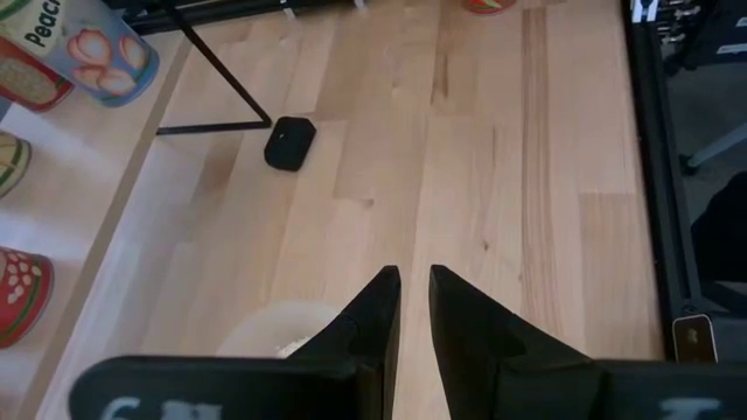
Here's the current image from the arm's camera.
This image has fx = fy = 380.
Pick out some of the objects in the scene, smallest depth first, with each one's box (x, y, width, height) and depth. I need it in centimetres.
red can: [0, 247, 54, 101]; 24.9 cm
peach can: [0, 0, 159, 106]; 27.9 cm
white bowl: [217, 301, 123, 57]; 32.1 cm
red can: [0, 37, 72, 75]; 33.1 cm
black plastic block: [264, 117, 52, 55]; 42.4 cm

